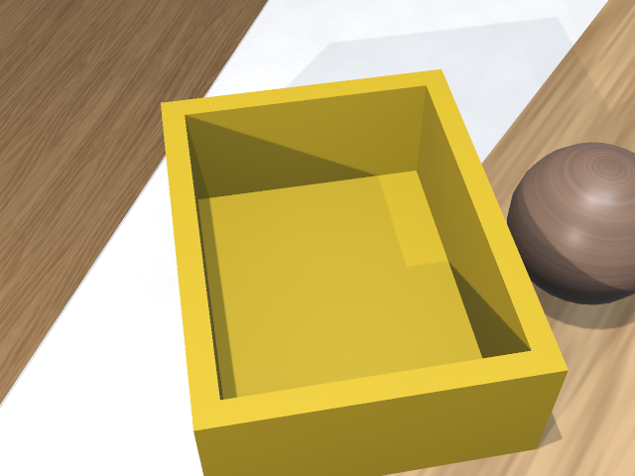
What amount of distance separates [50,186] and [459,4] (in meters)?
1.204

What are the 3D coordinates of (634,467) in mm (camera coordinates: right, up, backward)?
(97, -71, -273)

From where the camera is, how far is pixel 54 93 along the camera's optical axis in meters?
1.668

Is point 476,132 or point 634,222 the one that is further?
point 476,132

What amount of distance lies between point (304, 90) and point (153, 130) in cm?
132.6

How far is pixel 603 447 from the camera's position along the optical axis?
0.910 ft

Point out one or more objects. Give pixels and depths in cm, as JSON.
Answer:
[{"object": "tray", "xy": [350, 284], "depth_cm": 31.5}]

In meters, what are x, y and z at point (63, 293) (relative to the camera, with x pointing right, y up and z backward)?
(-0.392, -0.085, -1.368)

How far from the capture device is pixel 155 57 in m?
1.737

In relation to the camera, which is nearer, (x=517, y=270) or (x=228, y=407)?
(x=228, y=407)

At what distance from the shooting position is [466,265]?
0.979 ft

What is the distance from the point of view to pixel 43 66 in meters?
1.719

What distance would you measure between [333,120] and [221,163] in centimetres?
4.5

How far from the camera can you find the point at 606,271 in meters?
0.278

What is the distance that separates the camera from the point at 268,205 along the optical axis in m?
0.339

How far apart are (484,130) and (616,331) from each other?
0.351 feet

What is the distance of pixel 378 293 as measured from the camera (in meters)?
0.313

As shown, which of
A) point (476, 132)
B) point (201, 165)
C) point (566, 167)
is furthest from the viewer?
point (476, 132)
